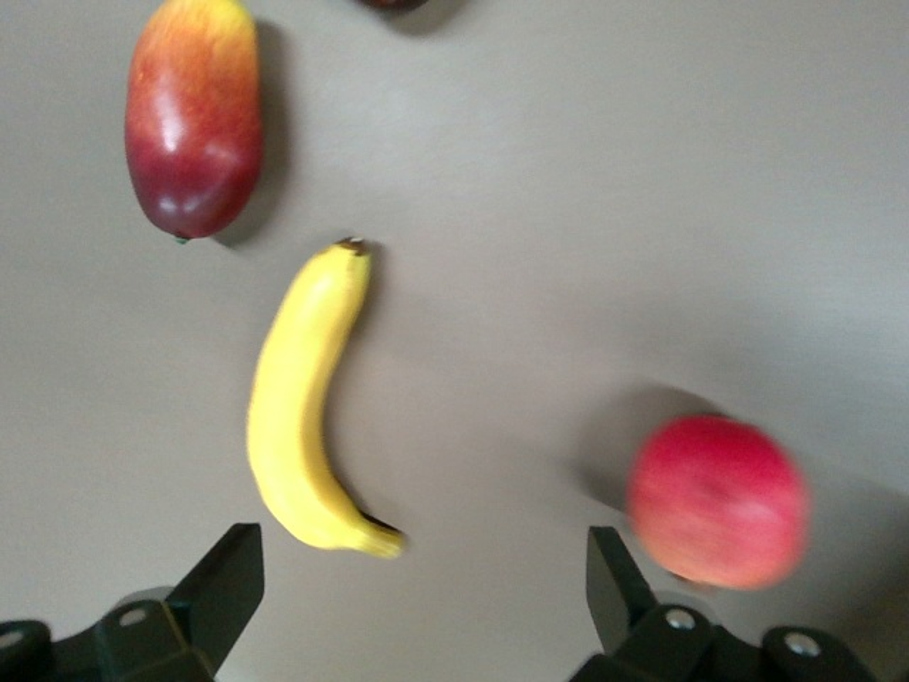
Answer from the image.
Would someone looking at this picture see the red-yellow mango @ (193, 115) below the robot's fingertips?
Nope.
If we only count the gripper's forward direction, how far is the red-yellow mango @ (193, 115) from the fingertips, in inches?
About 4.4 in.
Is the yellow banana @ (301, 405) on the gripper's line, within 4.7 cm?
Nope.
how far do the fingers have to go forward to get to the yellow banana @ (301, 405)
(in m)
Approximately 0.143 m.
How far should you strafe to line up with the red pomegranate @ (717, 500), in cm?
That's 12.0 cm right.
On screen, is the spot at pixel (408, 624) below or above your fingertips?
In the picture, the spot at pixel (408, 624) is below the fingertips.
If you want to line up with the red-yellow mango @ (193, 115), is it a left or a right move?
Confirmed: left.
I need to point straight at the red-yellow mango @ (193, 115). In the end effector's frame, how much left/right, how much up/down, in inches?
The gripper should go 4.6 in left and 6.4 in up.
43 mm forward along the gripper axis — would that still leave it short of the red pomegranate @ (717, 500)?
Yep.
